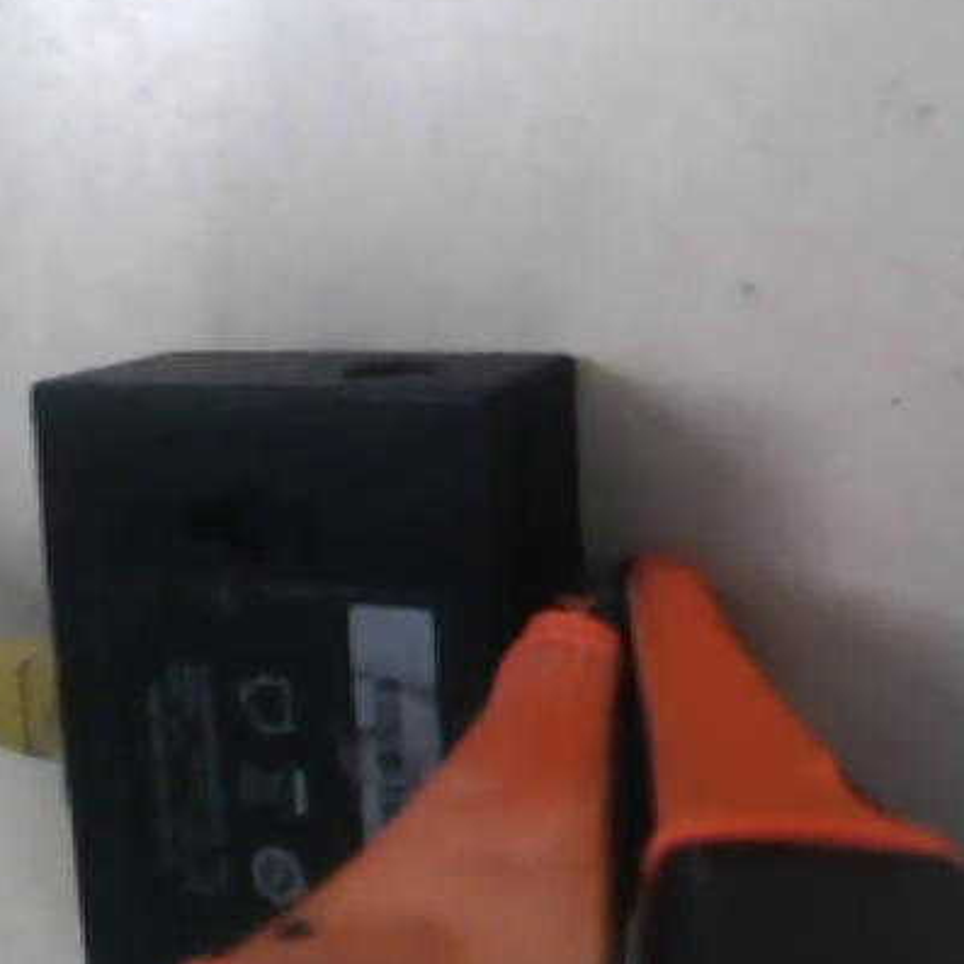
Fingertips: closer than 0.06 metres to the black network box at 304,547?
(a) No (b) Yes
b
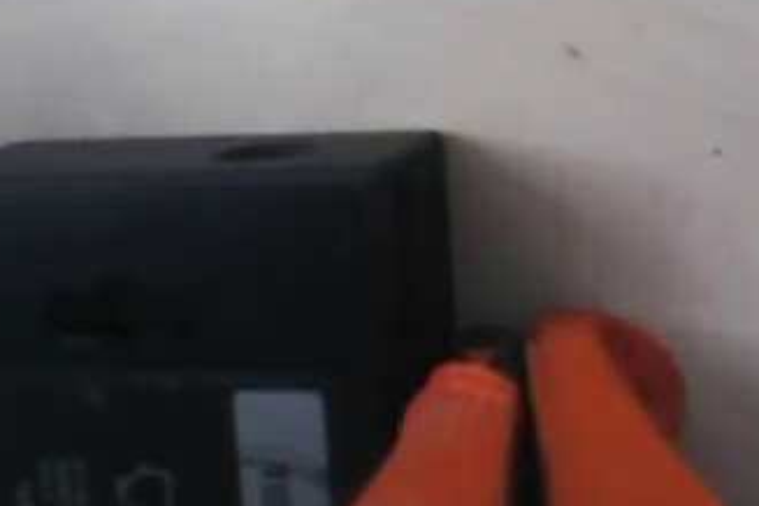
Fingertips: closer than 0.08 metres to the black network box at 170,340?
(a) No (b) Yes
b
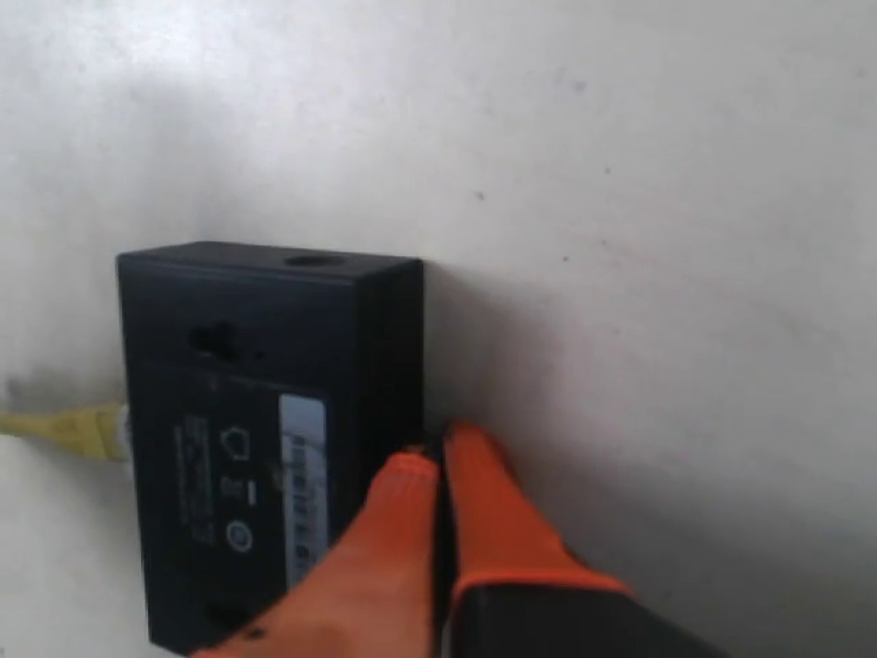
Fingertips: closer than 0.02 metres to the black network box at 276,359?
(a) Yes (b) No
b
